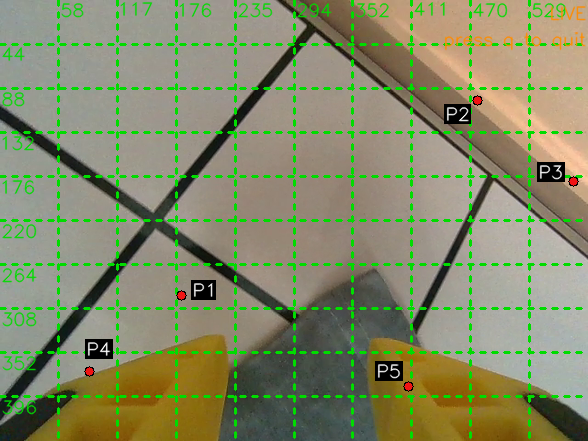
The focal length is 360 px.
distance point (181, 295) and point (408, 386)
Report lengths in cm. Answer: Approximately 8 centimetres.
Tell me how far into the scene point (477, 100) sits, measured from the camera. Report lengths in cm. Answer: It's roughly 15 centimetres from the lens.
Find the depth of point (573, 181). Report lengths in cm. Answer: The depth is 15 centimetres.
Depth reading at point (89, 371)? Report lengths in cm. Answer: Estimated at 11 centimetres.
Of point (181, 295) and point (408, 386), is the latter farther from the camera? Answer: no
